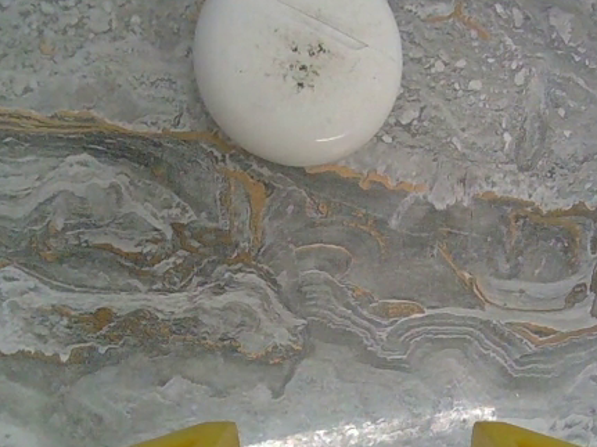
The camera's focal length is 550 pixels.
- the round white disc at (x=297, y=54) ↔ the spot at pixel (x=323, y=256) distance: 5 centimetres
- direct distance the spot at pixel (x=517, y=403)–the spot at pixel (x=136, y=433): 12 centimetres
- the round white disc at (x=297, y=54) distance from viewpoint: 12 centimetres
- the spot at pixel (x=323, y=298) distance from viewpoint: 15 centimetres
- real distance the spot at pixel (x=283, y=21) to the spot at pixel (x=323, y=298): 7 centimetres
